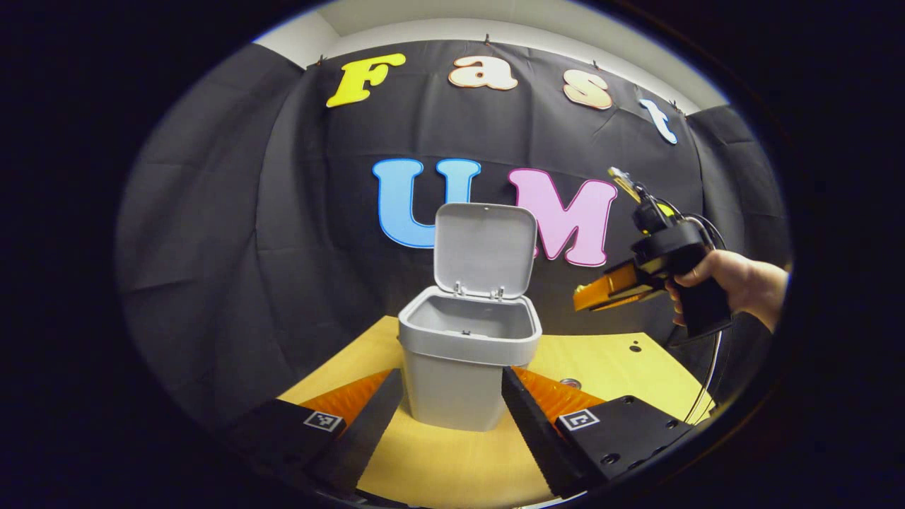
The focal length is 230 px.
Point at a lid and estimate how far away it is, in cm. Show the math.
Pixel: (485, 232)
Opposite edges: (434, 244), (533, 255)
Size in the image = √((533 − 434)² + (255 − 244)²) = 100 px
Actual size ≈ 19.5 cm
Depth = focal length × actual size ÷ size in the image = 230 × 19.5 ÷ 100 = 44.9 cm
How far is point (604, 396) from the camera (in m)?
0.406
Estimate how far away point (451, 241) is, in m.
0.437
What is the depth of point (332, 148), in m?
0.622
